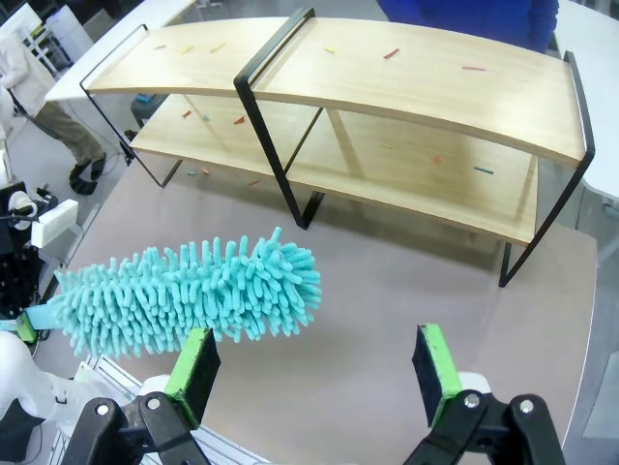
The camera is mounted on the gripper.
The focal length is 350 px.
estimated depth of the spot at (526, 330): 51 centimetres.
camera depth of the shelves seen at (406, 91): 35 centimetres.
the spot at (379, 264) z distance from camera: 62 centimetres.
the spot at (99, 284) depth value: 30 centimetres.
farthest of the spot at (29, 291) and the spot at (216, 382): The spot at (216, 382).
viewer distance to the spot at (410, 162): 52 centimetres.
